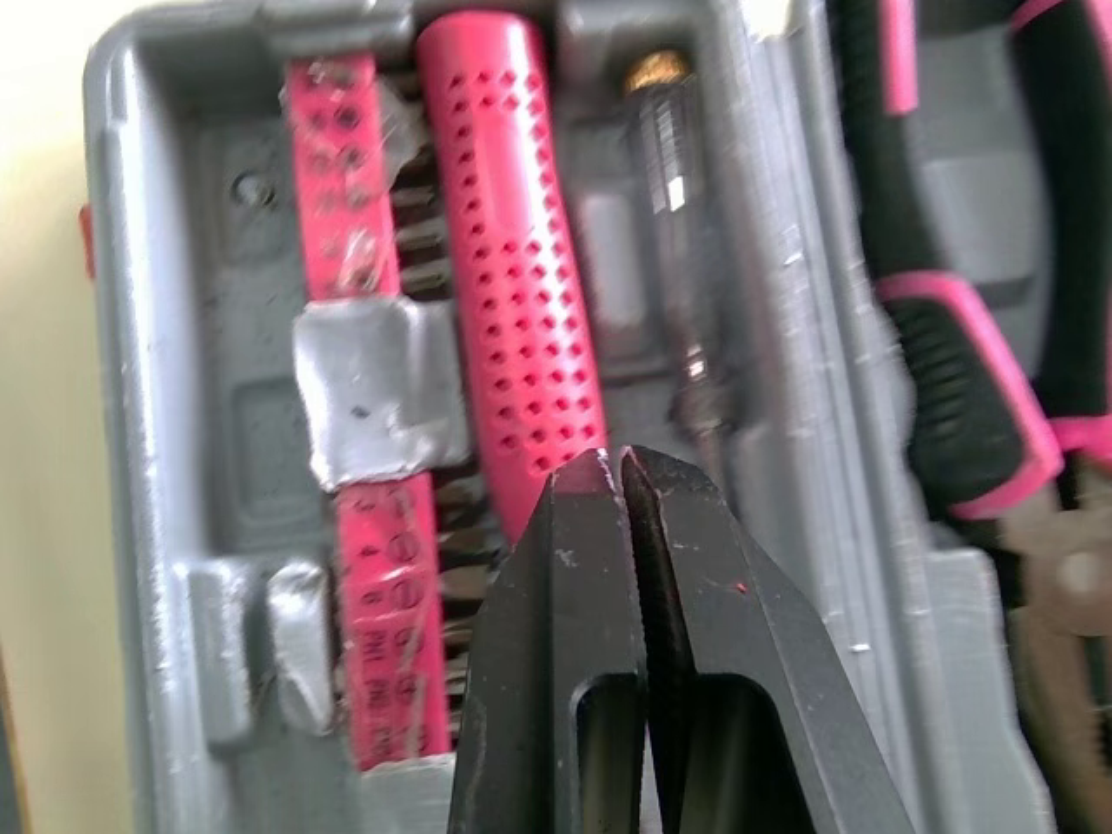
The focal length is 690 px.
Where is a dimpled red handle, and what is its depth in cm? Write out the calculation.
Position in the image: (523, 313)
Endpoints: (456, 282), (573, 262)
Span in the image = sqrt((573 - 456)**2 + (282 - 262)**2) = 119 px
Physical span ~ 2.1 cm
Distance = focal length * physical span / span in the image = 690 * 2.1 / 119 = 12.2 cm
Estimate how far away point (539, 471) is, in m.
0.116
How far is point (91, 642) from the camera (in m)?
0.131
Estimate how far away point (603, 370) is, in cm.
12.7
